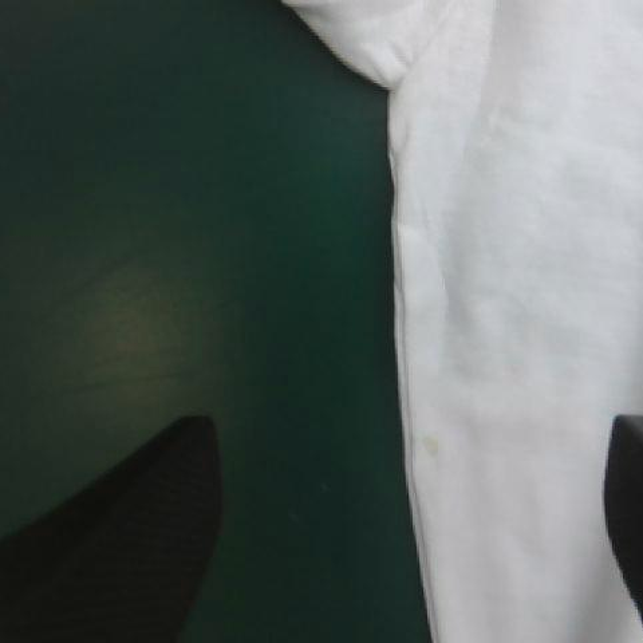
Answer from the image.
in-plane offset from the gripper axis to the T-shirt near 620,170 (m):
0.057 right; 0.038 up
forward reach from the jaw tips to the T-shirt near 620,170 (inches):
3.2
